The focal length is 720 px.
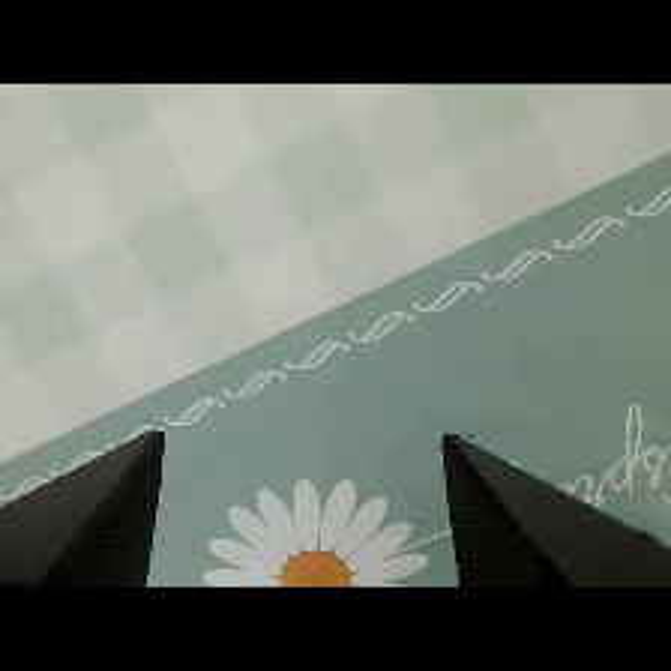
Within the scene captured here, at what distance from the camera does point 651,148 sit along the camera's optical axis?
0.328m

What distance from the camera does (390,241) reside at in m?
0.345

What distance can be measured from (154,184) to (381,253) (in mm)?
114

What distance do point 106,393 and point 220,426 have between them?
6.1 centimetres

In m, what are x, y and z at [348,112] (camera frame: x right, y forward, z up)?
(0.017, 0.332, 0.109)

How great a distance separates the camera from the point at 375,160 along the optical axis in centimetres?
33.7

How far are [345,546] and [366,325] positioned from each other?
0.399ft

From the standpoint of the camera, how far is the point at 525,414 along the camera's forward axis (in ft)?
1.184

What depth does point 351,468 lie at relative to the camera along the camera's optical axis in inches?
14.73

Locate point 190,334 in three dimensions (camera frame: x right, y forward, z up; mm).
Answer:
(-61, 362, 7)

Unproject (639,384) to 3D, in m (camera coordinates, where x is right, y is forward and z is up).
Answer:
(0.161, 0.354, -0.018)

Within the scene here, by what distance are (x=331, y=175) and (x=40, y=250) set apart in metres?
0.148

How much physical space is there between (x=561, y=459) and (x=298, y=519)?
0.140 metres

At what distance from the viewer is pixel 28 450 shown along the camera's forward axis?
0.382m

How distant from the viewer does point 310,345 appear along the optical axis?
14.16 inches

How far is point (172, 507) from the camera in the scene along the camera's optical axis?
0.385 m

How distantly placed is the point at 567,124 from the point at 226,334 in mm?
189

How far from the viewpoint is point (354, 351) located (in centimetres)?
35.9
